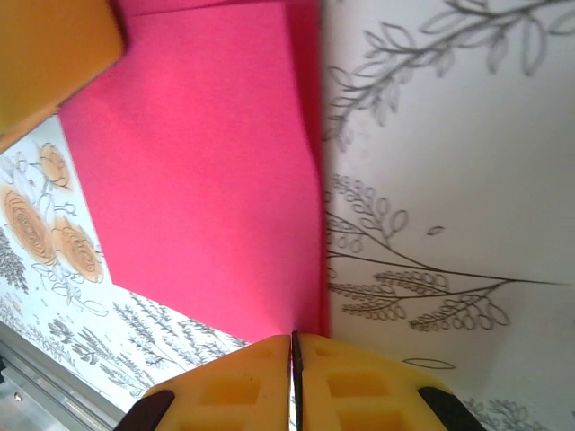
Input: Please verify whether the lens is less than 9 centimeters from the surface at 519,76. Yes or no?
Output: yes
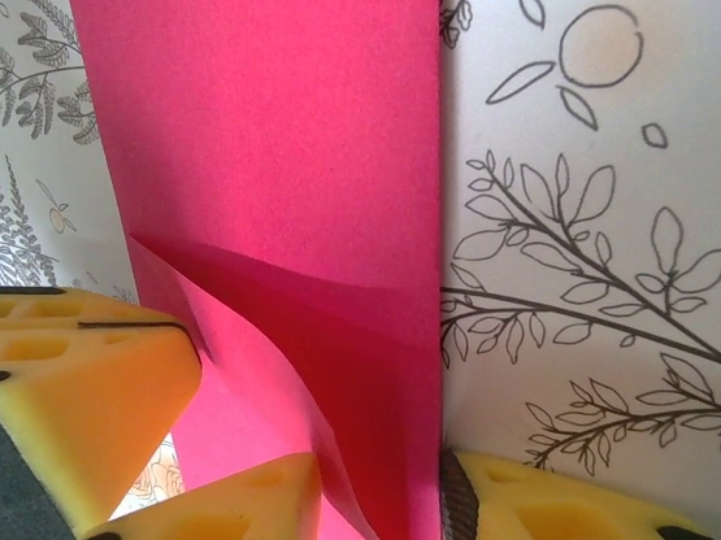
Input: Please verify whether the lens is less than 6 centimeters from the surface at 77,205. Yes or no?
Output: no
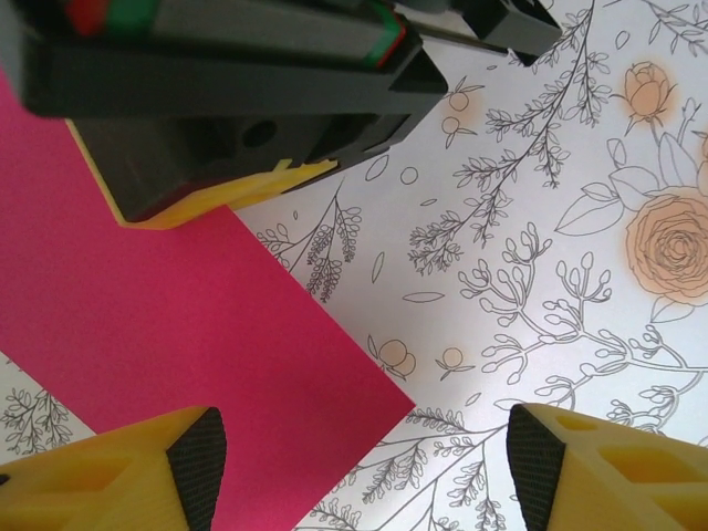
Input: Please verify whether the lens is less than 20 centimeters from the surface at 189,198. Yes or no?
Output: yes
